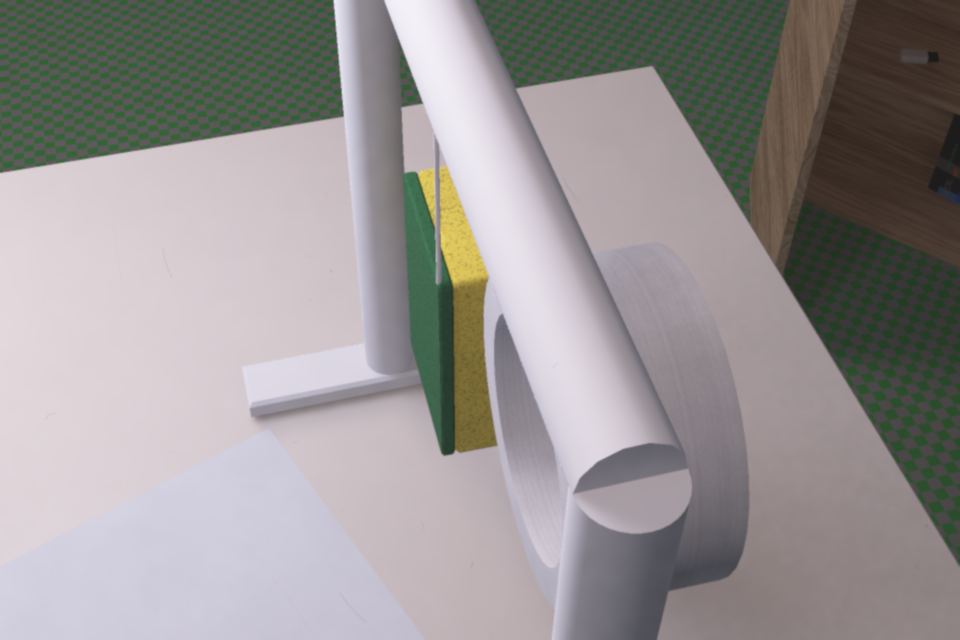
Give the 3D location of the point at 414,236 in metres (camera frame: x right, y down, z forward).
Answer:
(-0.027, -0.034, 0.513)

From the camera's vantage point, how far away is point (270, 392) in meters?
0.677

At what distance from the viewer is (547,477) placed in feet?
1.327

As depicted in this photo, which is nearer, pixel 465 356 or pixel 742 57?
pixel 465 356

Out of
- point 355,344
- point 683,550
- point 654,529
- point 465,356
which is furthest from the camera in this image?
point 355,344

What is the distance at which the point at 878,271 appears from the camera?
2070 millimetres

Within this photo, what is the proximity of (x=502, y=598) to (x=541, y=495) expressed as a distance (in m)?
0.221

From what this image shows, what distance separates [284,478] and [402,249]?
0.451ft

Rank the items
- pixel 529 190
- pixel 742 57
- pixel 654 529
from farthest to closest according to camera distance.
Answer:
1. pixel 742 57
2. pixel 529 190
3. pixel 654 529

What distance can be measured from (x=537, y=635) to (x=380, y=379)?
16.9 centimetres

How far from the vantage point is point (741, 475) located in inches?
12.94

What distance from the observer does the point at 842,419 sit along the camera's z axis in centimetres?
68.4

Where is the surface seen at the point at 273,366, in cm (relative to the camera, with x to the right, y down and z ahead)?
(-11.4, 2.6, 68.9)

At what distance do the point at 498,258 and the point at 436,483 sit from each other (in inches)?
14.33

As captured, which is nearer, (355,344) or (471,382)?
(471,382)

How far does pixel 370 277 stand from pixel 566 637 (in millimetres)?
350

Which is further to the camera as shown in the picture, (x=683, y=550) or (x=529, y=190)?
(x=683, y=550)

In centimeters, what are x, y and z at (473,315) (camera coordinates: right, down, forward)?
(-0.3, -0.2, 48.6)

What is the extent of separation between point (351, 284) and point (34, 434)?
0.649 ft

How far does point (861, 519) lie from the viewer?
640 mm

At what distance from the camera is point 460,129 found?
332mm

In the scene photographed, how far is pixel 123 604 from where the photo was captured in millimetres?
603

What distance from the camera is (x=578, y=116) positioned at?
85.9 cm
